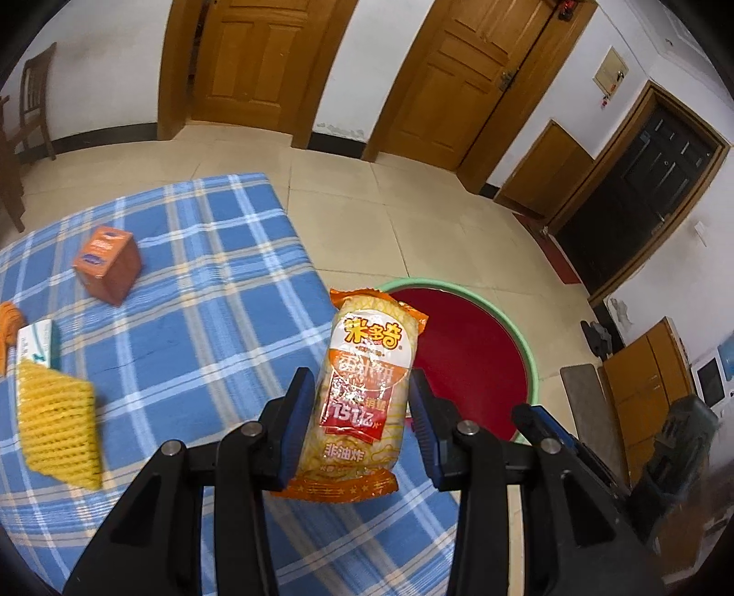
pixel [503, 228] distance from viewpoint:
1799 millimeters
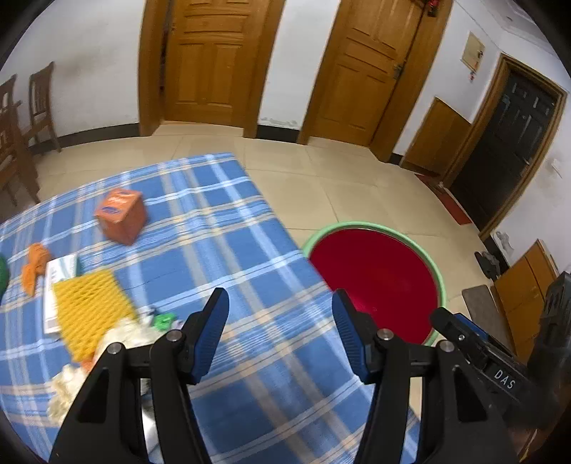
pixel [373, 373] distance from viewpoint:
61 millimeters
